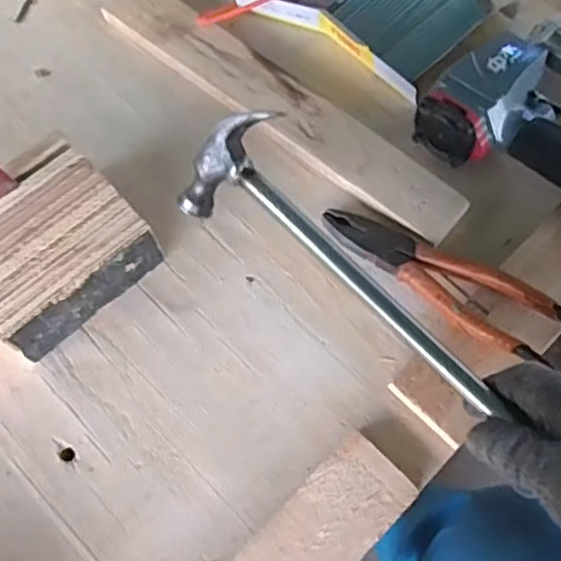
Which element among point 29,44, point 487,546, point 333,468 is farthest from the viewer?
point 29,44

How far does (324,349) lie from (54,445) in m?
0.194

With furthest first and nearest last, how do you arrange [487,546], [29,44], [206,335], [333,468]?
1. [29,44]
2. [487,546]
3. [206,335]
4. [333,468]

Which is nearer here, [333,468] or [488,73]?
[333,468]

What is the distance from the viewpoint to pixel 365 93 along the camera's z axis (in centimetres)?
55.5

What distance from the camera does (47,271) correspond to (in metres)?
0.444

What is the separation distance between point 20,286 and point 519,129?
1.185 ft

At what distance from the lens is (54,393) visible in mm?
472

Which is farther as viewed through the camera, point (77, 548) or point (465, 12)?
point (465, 12)

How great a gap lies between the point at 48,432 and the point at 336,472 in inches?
7.76

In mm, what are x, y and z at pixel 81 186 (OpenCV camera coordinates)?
(-136, -64, 464)

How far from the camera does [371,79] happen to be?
0.554 metres

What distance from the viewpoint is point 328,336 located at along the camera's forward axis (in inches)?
18.69

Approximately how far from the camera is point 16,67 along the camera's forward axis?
0.583 m

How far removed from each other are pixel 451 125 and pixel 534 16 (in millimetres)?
170

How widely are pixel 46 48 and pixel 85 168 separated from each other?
0.183 metres

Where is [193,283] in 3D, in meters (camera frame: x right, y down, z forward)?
(-0.064, 0.002, 0.495)

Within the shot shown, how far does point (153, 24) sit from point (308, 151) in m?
0.185

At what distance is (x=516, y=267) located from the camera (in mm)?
476

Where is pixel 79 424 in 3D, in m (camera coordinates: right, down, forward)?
(-0.136, 0.098, 0.462)

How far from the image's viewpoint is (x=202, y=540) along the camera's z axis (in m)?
0.430

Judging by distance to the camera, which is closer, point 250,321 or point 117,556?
point 117,556

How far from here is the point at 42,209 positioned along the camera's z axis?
1.500 feet
